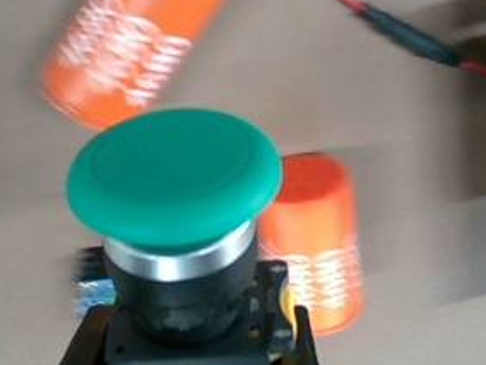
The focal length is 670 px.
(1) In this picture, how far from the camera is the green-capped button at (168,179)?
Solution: Close to 11.9 centimeters.
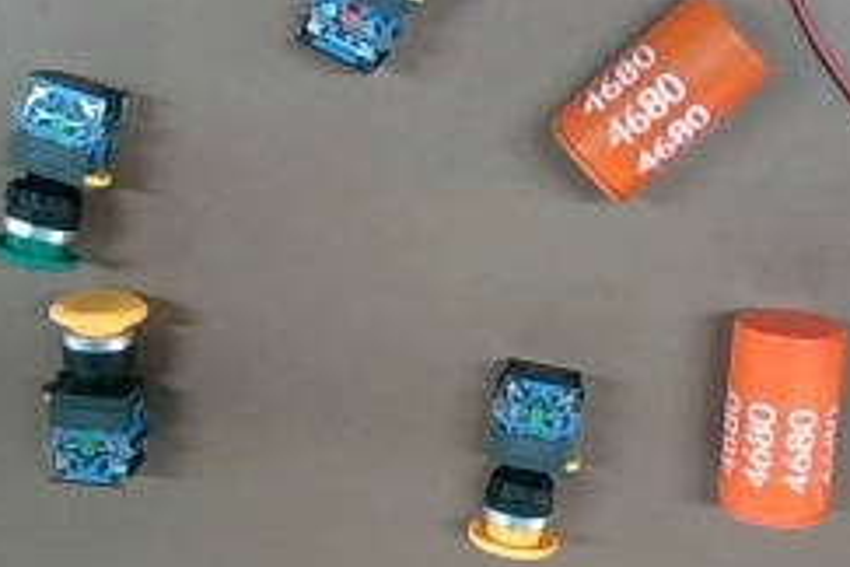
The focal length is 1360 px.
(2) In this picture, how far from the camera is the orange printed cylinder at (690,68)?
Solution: Close to 51.8 centimeters.
